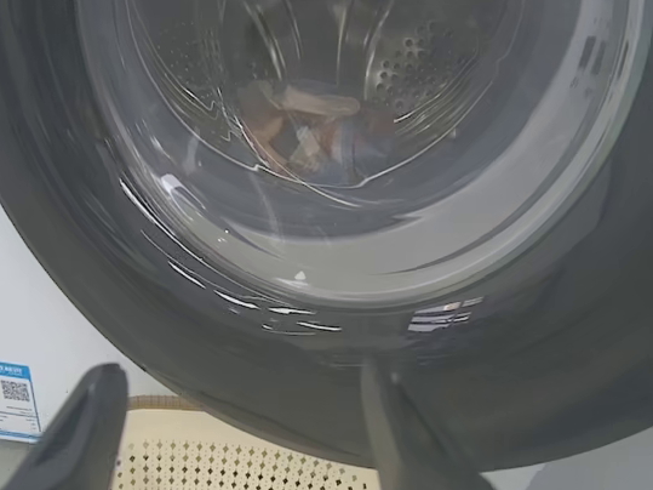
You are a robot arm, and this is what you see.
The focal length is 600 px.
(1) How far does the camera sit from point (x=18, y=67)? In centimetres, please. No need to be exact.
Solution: About 34 cm.
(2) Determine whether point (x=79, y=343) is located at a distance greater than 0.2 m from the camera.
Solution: yes
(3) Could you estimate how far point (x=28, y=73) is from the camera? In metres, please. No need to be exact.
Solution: Roughly 0.35 m from the viewpoint.
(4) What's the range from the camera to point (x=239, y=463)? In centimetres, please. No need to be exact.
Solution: Roughly 52 cm.
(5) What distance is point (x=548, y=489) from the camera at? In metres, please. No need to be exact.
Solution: Looks like 0.65 m.
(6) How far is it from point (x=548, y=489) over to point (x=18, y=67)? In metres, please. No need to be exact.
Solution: The distance is about 0.65 m.
